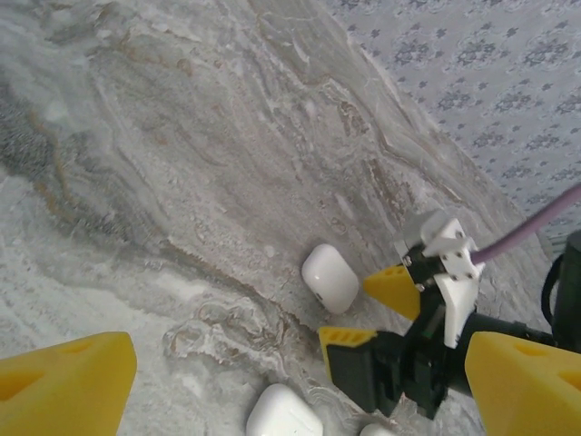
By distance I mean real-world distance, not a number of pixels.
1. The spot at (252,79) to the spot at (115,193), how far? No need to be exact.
I'd say 176mm.
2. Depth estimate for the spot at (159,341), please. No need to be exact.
Roughly 226mm.
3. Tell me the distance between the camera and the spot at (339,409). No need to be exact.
I'd say 304mm.
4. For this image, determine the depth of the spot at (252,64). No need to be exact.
About 345mm from the camera.
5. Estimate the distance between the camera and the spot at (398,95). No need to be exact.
The spot at (398,95) sits about 522mm away.
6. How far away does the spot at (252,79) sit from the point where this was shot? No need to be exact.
Roughly 340mm.
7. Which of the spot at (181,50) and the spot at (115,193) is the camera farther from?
It's the spot at (181,50).
